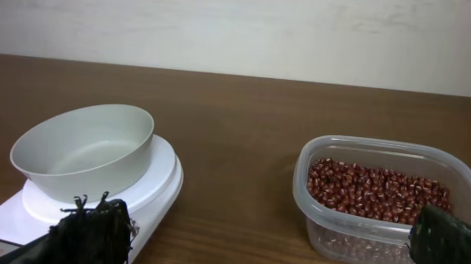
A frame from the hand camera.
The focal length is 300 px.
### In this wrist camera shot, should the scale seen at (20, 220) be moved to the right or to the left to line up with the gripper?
right

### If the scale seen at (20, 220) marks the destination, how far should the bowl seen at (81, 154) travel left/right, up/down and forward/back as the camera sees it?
19 mm to the left; 51 mm down; 56 mm back

